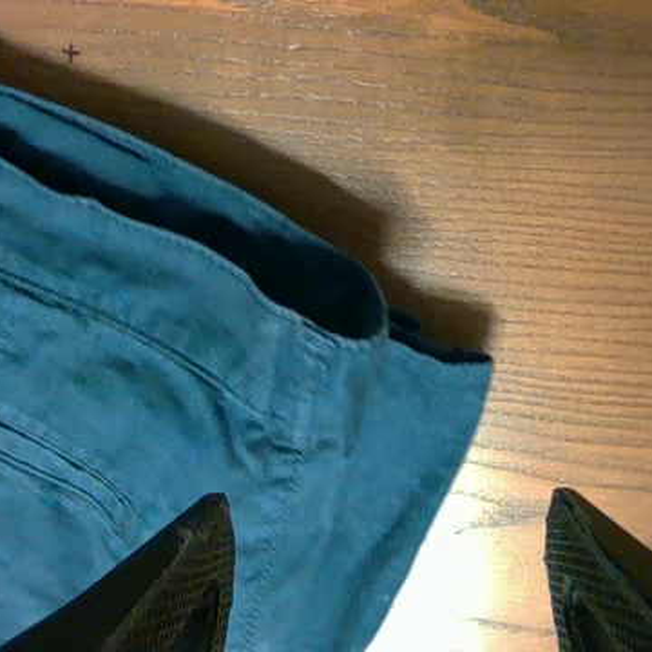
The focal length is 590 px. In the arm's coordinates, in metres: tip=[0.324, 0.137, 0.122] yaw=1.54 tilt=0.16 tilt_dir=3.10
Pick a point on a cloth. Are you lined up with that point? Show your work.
Cloth: at (107, 352)
Where the gripper would land: (387, 338)
Offset right in the image: about -0.106 m
Offset up in the image: about -0.010 m
Image right, in the arm's axes = (cos(yaw), sin(yaw)) = (cos(1.54), sin(1.54)) = (0.031, 1.000)
Image up, in the arm's axes = (-sin(yaw), cos(yaw)) = (-1.000, 0.031)
Move = offset right * image right + offset up * image up = -0.106 * (0.031, 1.000) + (-0.010) * (-1.000, 0.031) = (0.007, -0.106) m
New position = tip + move = (0.324, 0.137) + (0.007, -0.106) = (0.331, 0.031) m
Length of the move = sqrt(0.007^2 + (-0.106)^2) = 0.106 m
Lined up (within 0.02 m)? 0.106 >= 0.02, so no
